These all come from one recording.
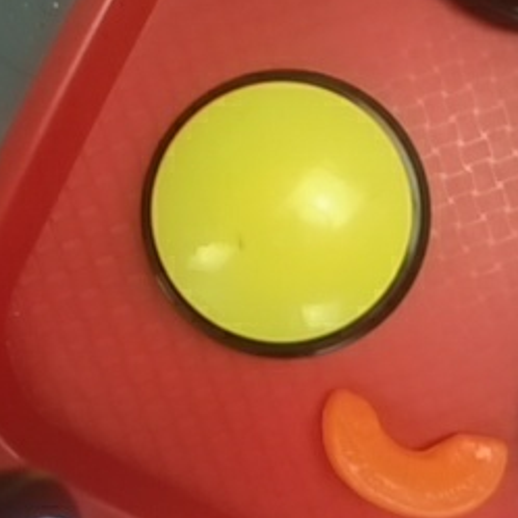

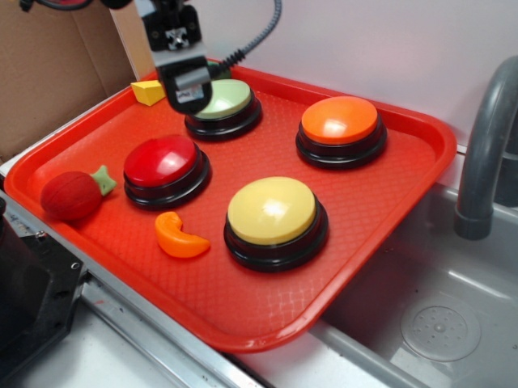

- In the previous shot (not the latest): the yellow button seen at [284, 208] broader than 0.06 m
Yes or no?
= Yes
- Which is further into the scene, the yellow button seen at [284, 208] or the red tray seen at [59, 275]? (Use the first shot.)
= red tray
